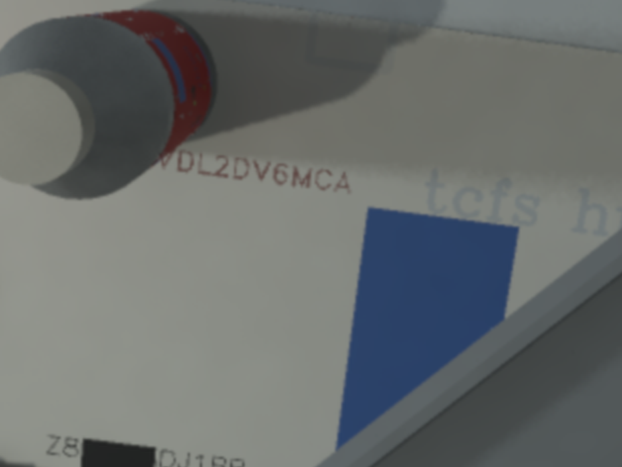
Which is more close to camera, the bottle located at (91, 100) or the spot at pixel (184, 219)?
=> bottle located at (91, 100)
Can you tell how far the spot at pixel (402, 275) is from the camera in cm? Number only.
=> 43.8
Distance of the spot at pixel (332, 306) from the lens in cm? Number only.
=> 44.3
What's the range from the camera to the spot at pixel (602, 294) in cm? Number only.
=> 43.0
how far away is the spot at pixel (402, 379) from the camera in this shot
Measure in cm. Number only.
=> 44.8
How far does the spot at pixel (332, 306) sit from the spot at pixel (520, 427) in cm? Number only.
=> 9.5
